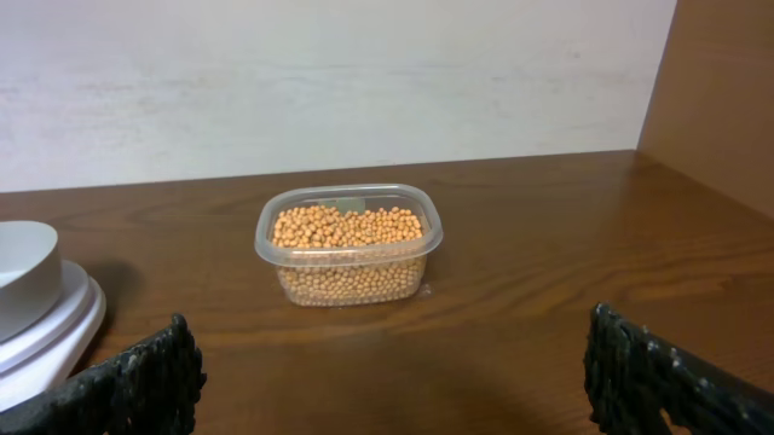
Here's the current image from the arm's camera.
> What is the separation between the fingertips and the white scale @ [41, 352]?
12.3 in.
> What is the lateral distance, with direction, from the gripper tips to the bowl @ [30, 261]?
Left 10.0 in.
> What depth does the camera see the bowl @ [30, 261] at?
10.9 in.
